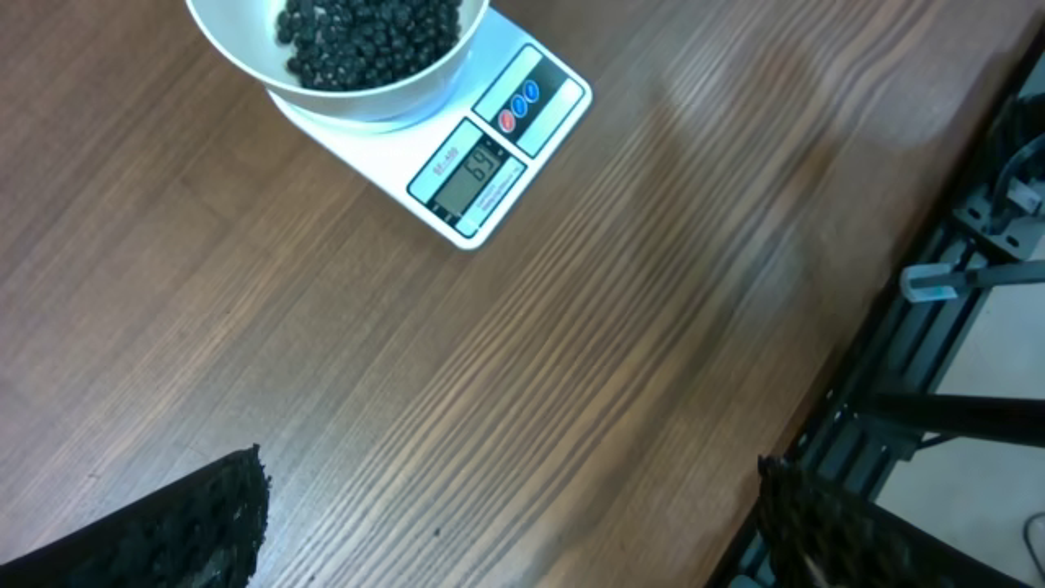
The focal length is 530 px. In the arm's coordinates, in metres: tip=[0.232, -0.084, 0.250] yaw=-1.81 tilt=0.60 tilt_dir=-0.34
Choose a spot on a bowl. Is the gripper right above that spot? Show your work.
Bowl: at (361, 102)
Going straight down, the gripper lands at: (496, 402)
Error right in the picture ≈ -0.076 m
Error up in the picture ≈ 0.163 m
Picture right, in the arm's axes = (cos(yaw), sin(yaw)) = (cos(-1.81), sin(-1.81)) = (-0.237, -0.972)
Picture up, in the arm's axes = (-sin(yaw), cos(yaw)) = (0.972, -0.237)
Move = error right × picture right + error up × picture up = -0.076 × (-0.237, -0.972) + 0.163 × (0.972, -0.237) = (0.176, 0.035) m
New position = tip + move = (0.232, -0.084) + (0.176, 0.035) = (0.408, -0.049) m
Distance to move = √(0.176² + 0.035²) = 0.179 m
Lined up (within 0.02 m)? 0.179 ≥ 0.02, so no
